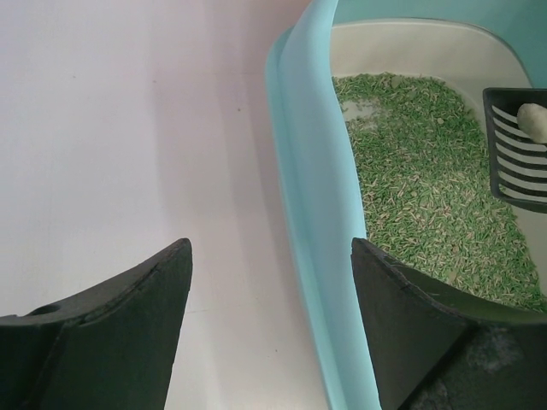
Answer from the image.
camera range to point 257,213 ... 38.0 centimeters.
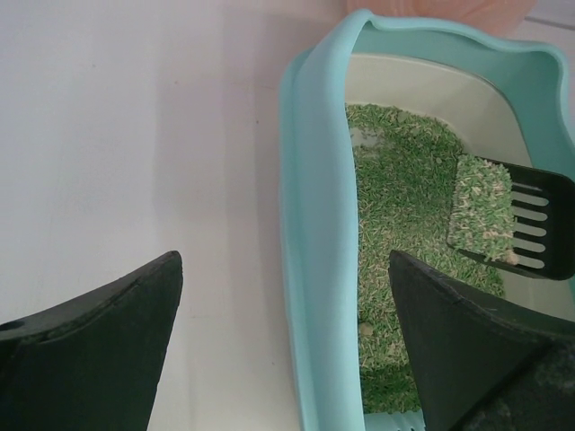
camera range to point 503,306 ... 8.7 centimeters.
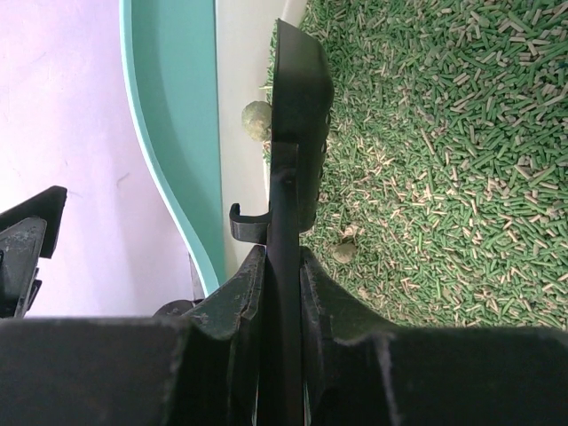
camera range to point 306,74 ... 14.7 centimeters.
